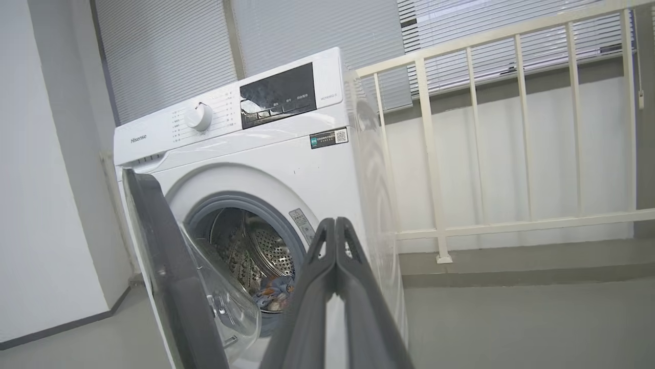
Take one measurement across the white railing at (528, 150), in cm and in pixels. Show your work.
Real span ≈ 83.6 cm
Endpoints: (502, 27), (545, 228)
Span in pixels = √((545 − 502)² + (228 − 27)²) = 206 px
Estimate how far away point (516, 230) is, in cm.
106.2
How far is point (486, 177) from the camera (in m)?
1.11
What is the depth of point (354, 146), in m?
0.42
